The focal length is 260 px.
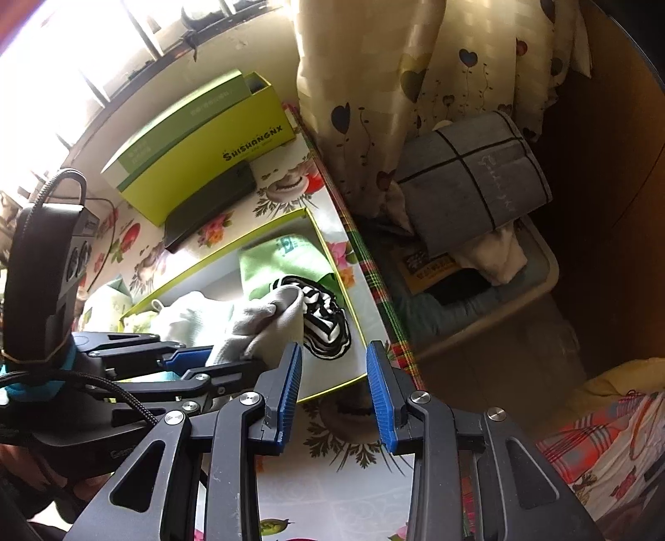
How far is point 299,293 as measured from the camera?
0.174 metres

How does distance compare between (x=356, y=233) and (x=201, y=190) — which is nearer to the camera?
(x=356, y=233)

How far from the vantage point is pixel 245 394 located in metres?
0.080

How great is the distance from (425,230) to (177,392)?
0.439m

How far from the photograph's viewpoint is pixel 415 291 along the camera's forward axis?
50.0 centimetres

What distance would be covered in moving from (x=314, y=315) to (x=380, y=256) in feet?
1.245

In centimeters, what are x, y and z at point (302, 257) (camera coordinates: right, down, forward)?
(-2.5, -2.1, 21.3)

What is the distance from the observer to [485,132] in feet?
1.270

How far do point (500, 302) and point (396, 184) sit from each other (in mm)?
329

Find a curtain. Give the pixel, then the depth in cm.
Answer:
(373, 83), 26.0 cm

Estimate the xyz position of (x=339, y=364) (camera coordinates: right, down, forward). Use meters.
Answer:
(0.006, 0.061, 0.186)

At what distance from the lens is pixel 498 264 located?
41.8 centimetres

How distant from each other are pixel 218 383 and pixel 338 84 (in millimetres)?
344

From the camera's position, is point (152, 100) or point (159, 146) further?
point (152, 100)

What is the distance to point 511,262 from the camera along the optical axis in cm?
41.5

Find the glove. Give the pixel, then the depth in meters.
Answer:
(265, 321), 0.158 meters

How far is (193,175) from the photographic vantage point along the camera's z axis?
0.313 meters

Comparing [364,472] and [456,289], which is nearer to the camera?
[364,472]

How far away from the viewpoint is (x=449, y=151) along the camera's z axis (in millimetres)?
409

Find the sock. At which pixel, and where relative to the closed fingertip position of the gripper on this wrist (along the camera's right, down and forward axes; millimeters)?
(328, 321), offset (-4, -9, 52)
